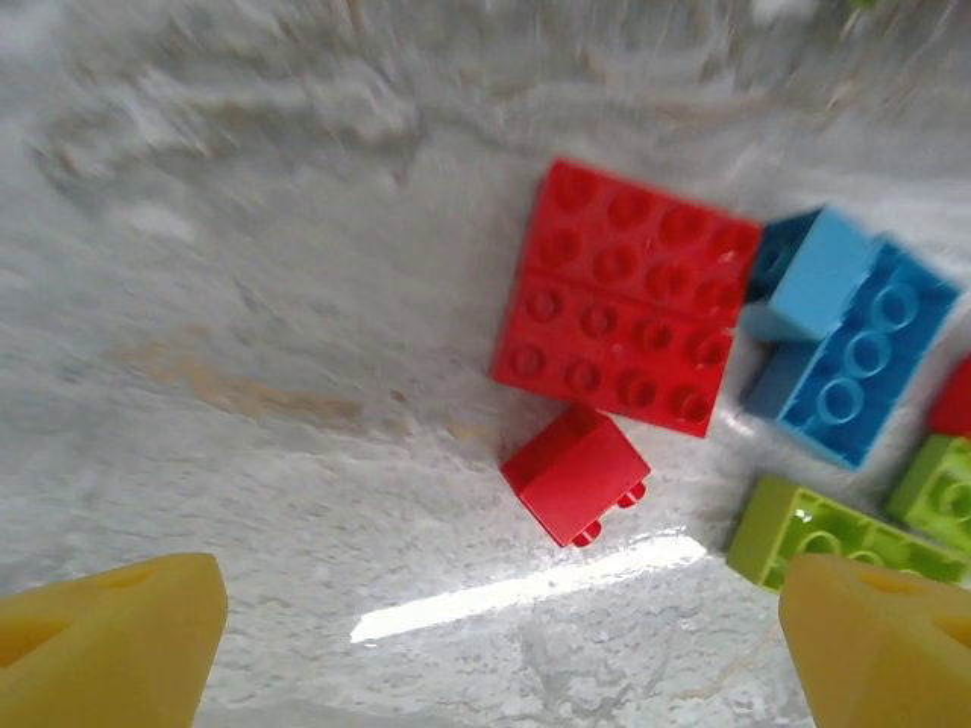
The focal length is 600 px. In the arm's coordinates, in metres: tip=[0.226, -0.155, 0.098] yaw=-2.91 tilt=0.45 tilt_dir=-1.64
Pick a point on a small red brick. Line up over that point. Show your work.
Small red brick: at (575, 475)
Where the gripper would land: (459, 477)
Error right in the image ≈ 0.027 m
Error up in the image ≈ 0.006 m
Image right, in the arm's axes = (cos(yaw), sin(yaw)) = (cos(-2.91), sin(-2.91)) = (-0.973, -0.230)
Image up, in the arm's axes = (-sin(yaw), cos(yaw)) = (0.230, -0.973)
Move = error right × image right + error up × image up = 0.027 × (-0.973, -0.230) + 0.006 × (0.230, -0.973) = (-0.025, -0.012) m
Target = tip + move = (0.226, -0.155) + (-0.025, -0.012) = (0.201, -0.167) m
Length of the move = √((-0.025)² + (-0.012)²) = 0.028 m
Already lined up (within 0.02 m)? 0.028 ≥ 0.02, so no
